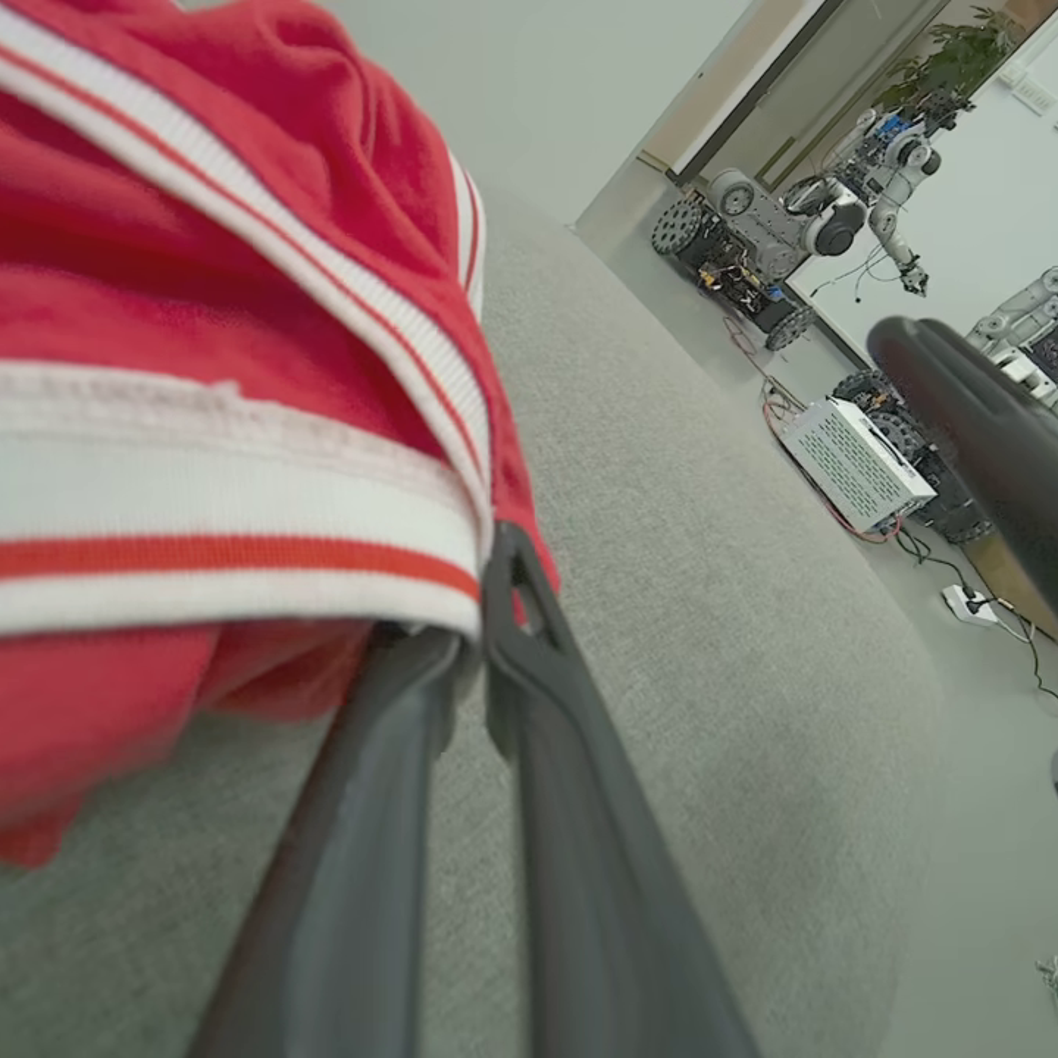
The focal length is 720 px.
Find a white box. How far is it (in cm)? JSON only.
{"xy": [869, 479], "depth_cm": 177.6}
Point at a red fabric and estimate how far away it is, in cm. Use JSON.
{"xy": [52, 262], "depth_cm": 7.4}
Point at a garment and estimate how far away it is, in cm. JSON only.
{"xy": [0, 384], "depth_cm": 6.5}
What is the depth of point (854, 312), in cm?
305.0
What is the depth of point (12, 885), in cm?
9.4
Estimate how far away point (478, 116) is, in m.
0.824
